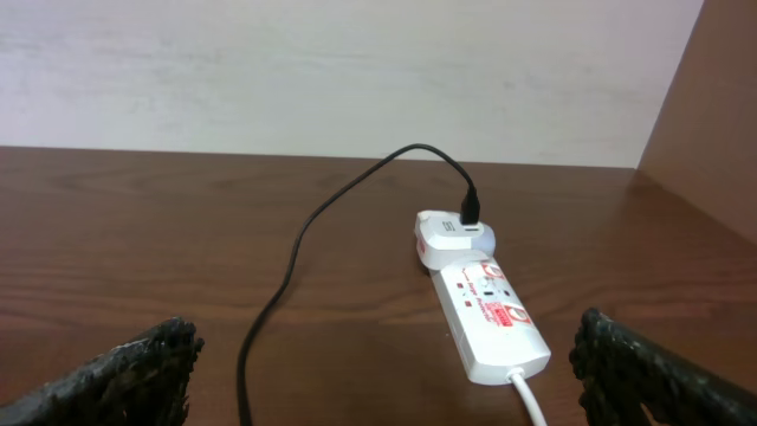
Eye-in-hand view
quick check: the white adapter near (x=503, y=349) left or right of the tool tip
Answer in a sentence.
That's right.
Still short of the white adapter near (x=503, y=349) after the jaws advance 10 in straight ahead?
No
